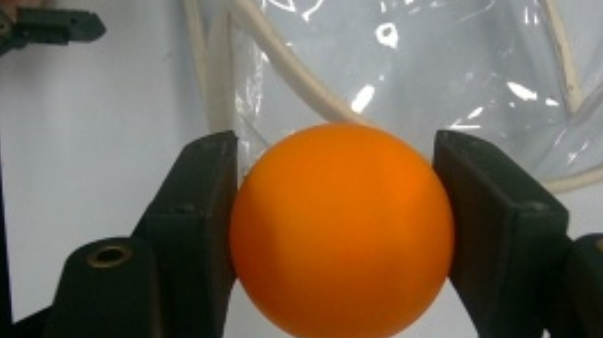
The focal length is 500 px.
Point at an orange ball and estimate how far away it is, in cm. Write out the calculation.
Pixel: (339, 213)
Edge pixels: (242, 185), (442, 285)
Span in pixels = √((442 − 242)² + (285 − 185)²) = 224 px
Physical span ≈ 4.3 cm
Distance from the camera = focal length × physical span / span in pixels = 500 × 4.3 / 224 = 9.6 cm
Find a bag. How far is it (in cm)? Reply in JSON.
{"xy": [556, 30], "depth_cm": 33.0}
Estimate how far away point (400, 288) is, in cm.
8.9
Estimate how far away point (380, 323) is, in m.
0.091
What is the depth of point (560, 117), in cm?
32.4
